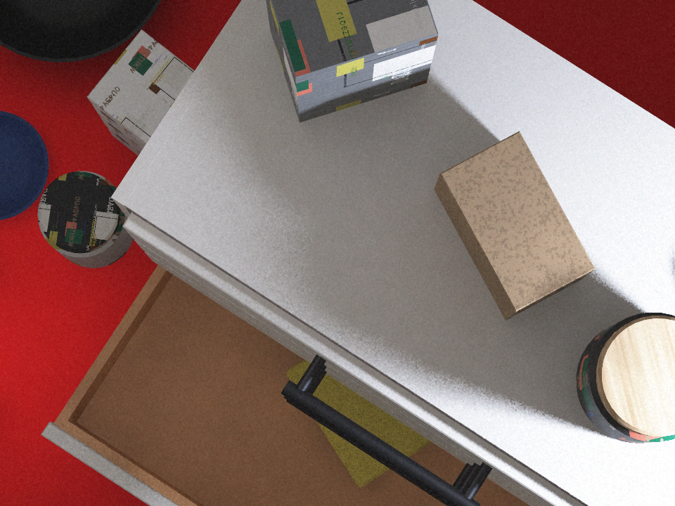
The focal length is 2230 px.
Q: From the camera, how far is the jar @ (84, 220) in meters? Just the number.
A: 1.81
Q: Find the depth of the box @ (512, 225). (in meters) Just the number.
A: 1.39
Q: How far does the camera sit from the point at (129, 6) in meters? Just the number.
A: 1.93
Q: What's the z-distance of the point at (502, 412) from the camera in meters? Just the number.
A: 1.46
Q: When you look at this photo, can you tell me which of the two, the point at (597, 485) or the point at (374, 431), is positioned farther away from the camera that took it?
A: point at (374, 431)
